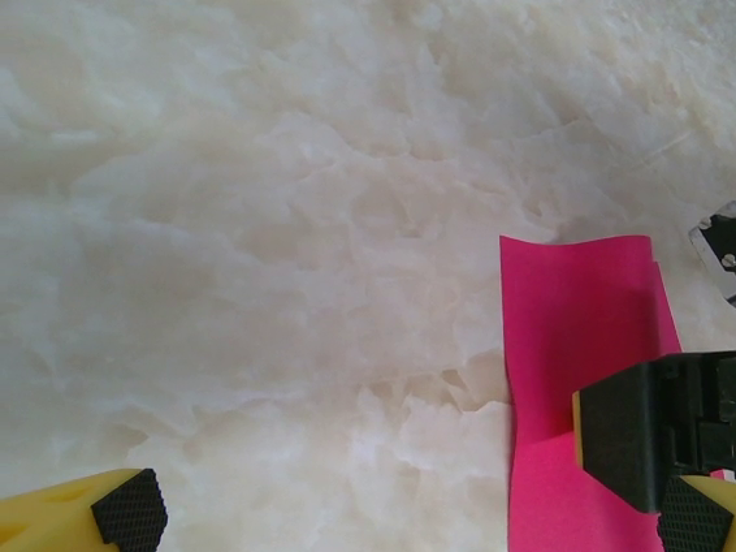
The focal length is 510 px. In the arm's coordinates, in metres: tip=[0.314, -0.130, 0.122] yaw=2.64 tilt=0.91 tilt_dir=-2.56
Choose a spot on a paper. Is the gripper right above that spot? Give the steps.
Paper: at (585, 306)
Spot straight below the gripper: (254, 488)
Error right in the picture ≈ 0.178 m
Error up in the picture ≈ 0.098 m
Picture right, in the arm's axes = (cos(yaw), sin(yaw)) = (cos(2.64), sin(2.64)) = (-0.877, 0.481)
Picture up, in the arm's axes = (-sin(yaw), cos(yaw)) = (-0.481, -0.877)
Move = error right · picture right + error up · picture up = 0.178 · (-0.877, 0.481) + 0.098 · (-0.481, -0.877) = (-0.203, 0.000) m
Target = tip + move = (0.314, -0.130) + (-0.203, 0.000) = (0.111, -0.130) m
Distance to move = √((-0.203)² + 0.000²) = 0.203 m
Lined up (within 0.02 m)? 0.203 ≥ 0.02, so no
